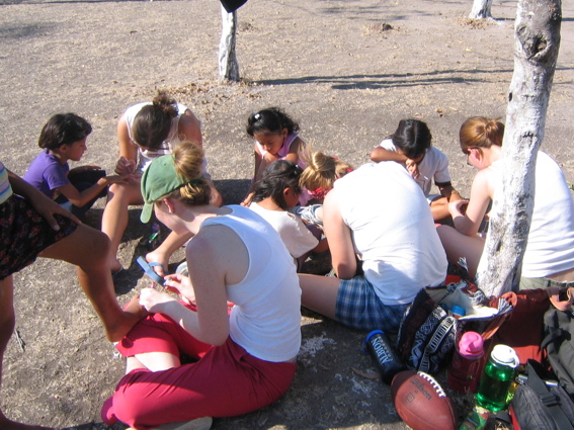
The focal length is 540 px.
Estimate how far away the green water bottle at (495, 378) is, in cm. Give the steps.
Opposite edges: (508, 345), (487, 410)
Actual size ≈ 31.0 cm
Apparent size = √((508 − 487)² + (410 − 345)²) = 68 px
Depth = focal length × actual size ÷ apparent size = 540 × 31.0 ÷ 68 = 246.2 cm
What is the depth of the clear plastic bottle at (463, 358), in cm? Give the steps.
Opposite edges: (474, 331), (459, 393)
Actual size ≈ 30.4 cm
Apparent size = √((474 − 459)² + (393 − 331)²) = 64 px
Depth = focal length × actual size ÷ apparent size = 540 × 30.4 ÷ 64 = 256.5 cm
